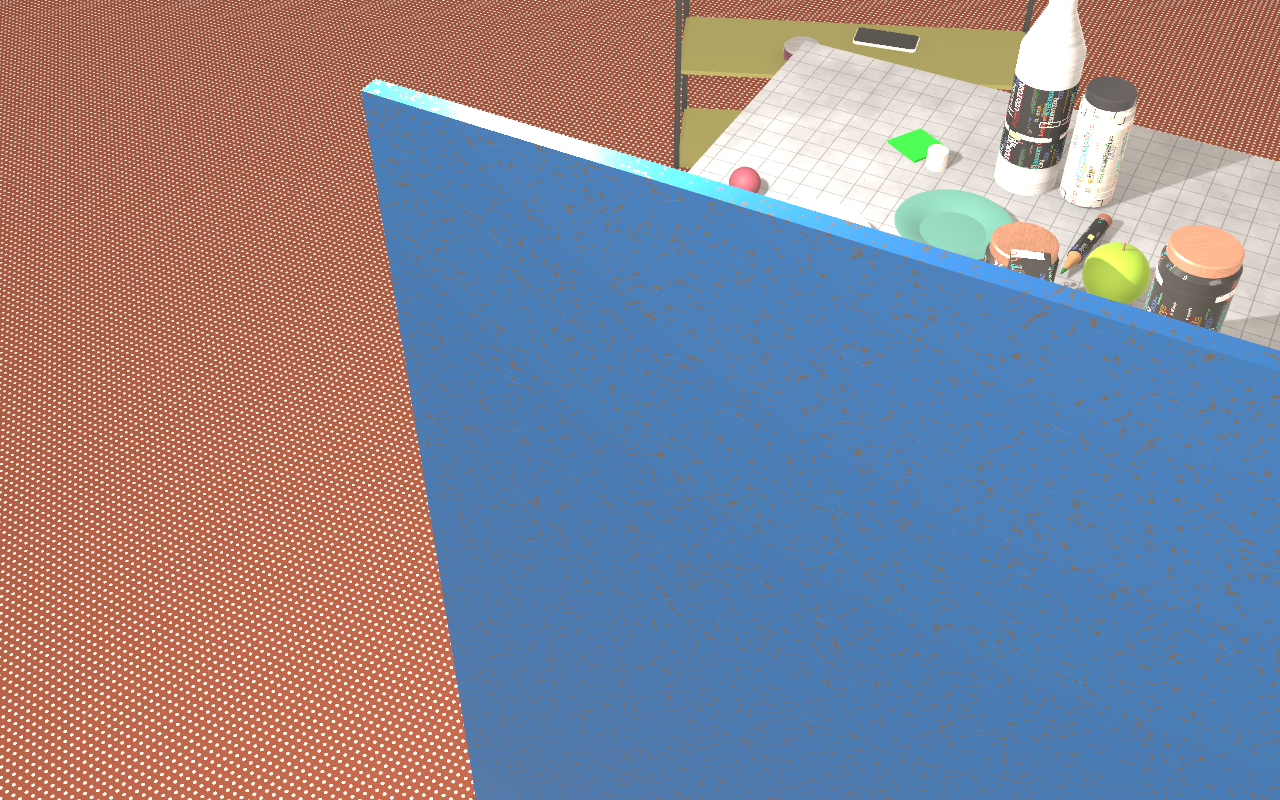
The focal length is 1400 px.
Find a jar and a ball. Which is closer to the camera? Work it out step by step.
Jar: pixel (1197, 276), depth: about 142.3 cm
Ball: pixel (745, 179), depth: about 172.3 cm
Comparison: 142.3 < 172.3
Closer to the camera: jar
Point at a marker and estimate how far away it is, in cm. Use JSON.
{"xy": [1087, 241], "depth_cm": 165.5}
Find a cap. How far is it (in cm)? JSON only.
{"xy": [937, 158], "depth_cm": 177.8}
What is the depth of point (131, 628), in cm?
238.8
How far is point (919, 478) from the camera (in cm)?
110.2
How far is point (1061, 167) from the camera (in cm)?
179.9
